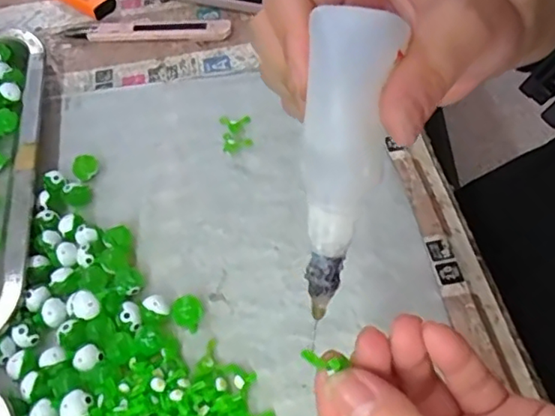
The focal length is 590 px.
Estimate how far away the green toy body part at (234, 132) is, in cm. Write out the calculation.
Endpoints: (233, 119), (233, 154)
True span ≈ 2.3 cm
Span in pixels = 154 - 119 = 35 px
Distance from the camera = focal length × true span / span in pixels = 590 × 2.3 / 35 = 38.8 cm
